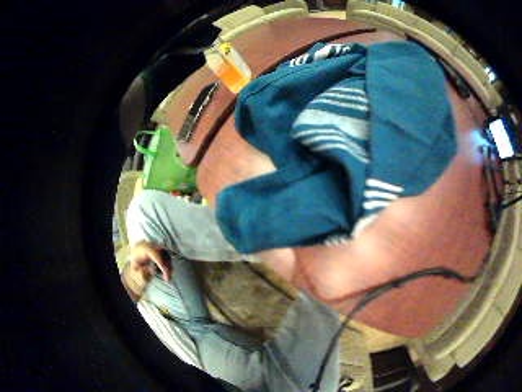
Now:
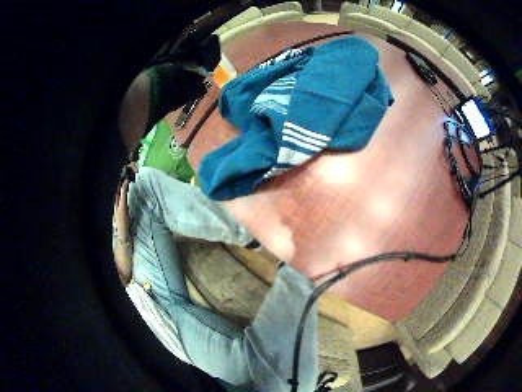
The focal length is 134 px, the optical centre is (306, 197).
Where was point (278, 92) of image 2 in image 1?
[337, 110]
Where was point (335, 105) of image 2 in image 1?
[416, 146]
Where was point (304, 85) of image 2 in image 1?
[381, 109]
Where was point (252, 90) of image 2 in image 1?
[289, 100]
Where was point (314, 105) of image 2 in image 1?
[396, 145]
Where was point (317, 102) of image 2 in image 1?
[399, 140]
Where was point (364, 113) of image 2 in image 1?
[438, 156]
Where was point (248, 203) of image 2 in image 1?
[293, 256]
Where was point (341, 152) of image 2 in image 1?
[406, 199]
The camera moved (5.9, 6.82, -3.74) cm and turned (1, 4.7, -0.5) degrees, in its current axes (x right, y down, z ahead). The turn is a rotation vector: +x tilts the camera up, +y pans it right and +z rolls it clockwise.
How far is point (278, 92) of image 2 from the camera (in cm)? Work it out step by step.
Same point in image 1: (337, 110)
Lens distortion: too large to triangulate
Estimated depth ≈ 14.3 cm
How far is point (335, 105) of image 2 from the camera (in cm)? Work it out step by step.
Same point in image 1: (416, 146)
Lens distortion: too large to triangulate
Estimated depth ≈ 13.5 cm
